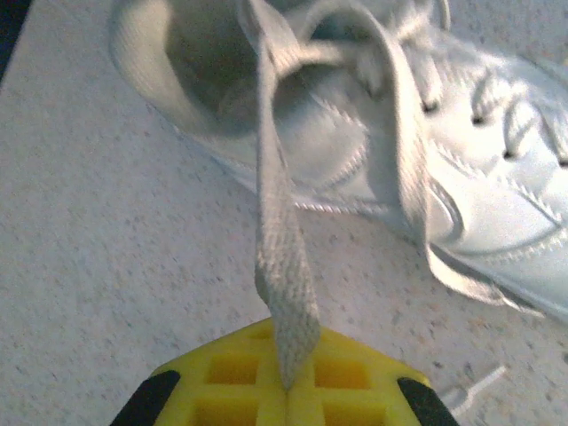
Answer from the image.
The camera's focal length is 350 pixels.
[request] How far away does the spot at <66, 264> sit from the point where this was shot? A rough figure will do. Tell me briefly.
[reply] In this image, the depth of the spot at <66, 264> is roughly 0.27 metres.
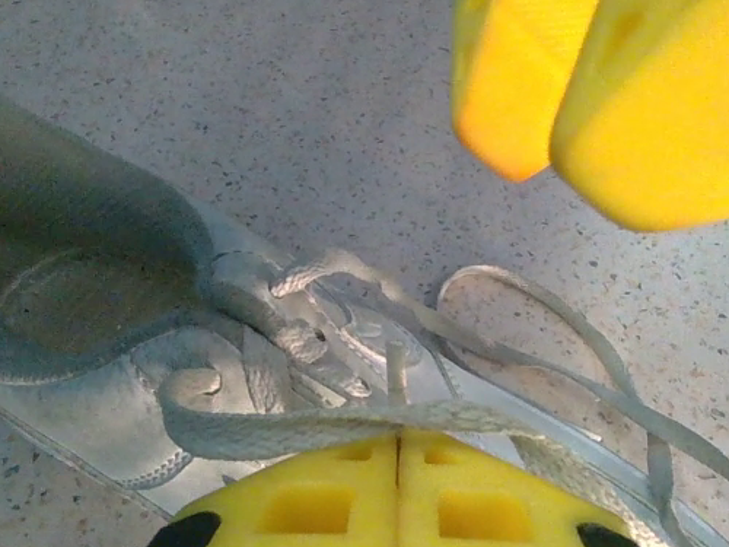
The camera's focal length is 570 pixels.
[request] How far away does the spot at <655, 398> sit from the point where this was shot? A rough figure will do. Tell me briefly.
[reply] In this image, the depth of the spot at <655, 398> is roughly 0.22 metres.
